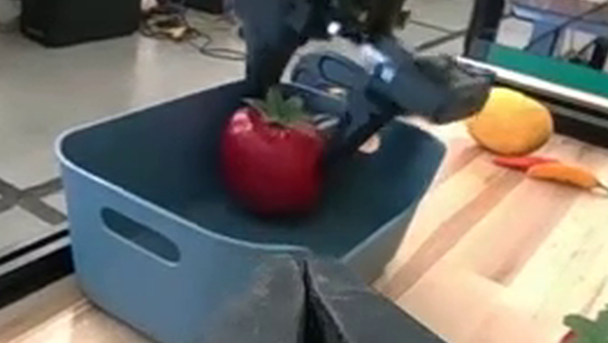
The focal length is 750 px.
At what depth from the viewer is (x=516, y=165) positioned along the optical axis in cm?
65.3

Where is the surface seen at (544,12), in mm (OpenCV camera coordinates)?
(554, -371, 1797)

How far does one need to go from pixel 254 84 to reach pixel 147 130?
0.084 metres

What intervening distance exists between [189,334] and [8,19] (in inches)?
163.21

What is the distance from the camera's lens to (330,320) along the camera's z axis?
83 millimetres

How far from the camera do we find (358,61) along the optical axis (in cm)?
40.4

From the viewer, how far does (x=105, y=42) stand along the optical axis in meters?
3.930

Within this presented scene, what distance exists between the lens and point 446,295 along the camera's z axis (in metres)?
0.448

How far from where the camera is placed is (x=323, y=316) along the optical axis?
85 millimetres

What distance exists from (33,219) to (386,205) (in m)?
1.940

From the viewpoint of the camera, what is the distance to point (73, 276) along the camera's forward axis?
1.286ft

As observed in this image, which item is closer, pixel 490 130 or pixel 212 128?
pixel 212 128

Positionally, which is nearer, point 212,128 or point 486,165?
point 212,128

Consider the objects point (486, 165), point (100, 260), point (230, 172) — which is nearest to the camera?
point (100, 260)

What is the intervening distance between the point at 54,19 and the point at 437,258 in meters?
3.615

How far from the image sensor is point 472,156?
2.177 feet

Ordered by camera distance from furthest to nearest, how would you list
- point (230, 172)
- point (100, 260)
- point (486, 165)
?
point (486, 165)
point (230, 172)
point (100, 260)

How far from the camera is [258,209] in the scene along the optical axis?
46.5 cm

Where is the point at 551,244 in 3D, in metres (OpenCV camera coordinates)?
(0.169, 0.050, 0.534)

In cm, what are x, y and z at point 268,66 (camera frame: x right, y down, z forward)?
(-2.3, -6.4, 45.5)

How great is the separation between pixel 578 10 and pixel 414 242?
1430 mm

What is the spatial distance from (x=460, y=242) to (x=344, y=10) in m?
0.194

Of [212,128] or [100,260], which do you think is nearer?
[100,260]
